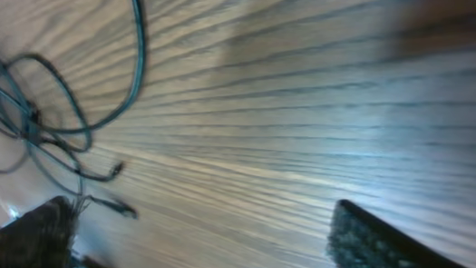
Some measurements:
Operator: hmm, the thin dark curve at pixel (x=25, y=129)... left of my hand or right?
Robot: Left
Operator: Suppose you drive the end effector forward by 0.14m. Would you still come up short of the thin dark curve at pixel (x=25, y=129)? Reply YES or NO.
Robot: YES
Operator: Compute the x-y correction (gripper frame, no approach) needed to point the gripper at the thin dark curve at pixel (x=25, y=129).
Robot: 0.235m left / 0.112m down
